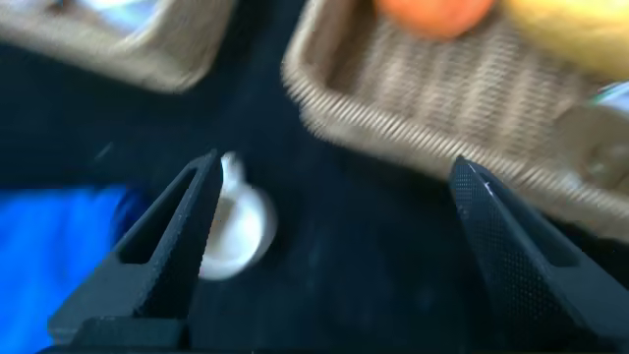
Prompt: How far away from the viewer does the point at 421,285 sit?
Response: Measured from the camera, the point at 421,285 is 21.8 centimeters away.

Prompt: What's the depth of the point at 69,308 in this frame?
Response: The scene depth at the point at 69,308 is 6.6 centimeters.

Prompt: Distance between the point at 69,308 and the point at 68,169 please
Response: Going straight from the point at 69,308 to the point at 68,169 covers 24.7 centimeters.

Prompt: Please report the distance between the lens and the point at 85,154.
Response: Judging by eye, the point at 85,154 is 25.9 centimeters from the camera.

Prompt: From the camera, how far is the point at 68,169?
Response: The range from the camera to the point at 68,169 is 25.9 centimeters.

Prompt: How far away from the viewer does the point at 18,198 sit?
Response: From where the picture was taken, the point at 18,198 is about 24.2 centimeters away.

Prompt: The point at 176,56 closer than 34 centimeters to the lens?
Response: yes

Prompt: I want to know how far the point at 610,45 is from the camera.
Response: The point at 610,45 sits 17.5 centimeters from the camera.

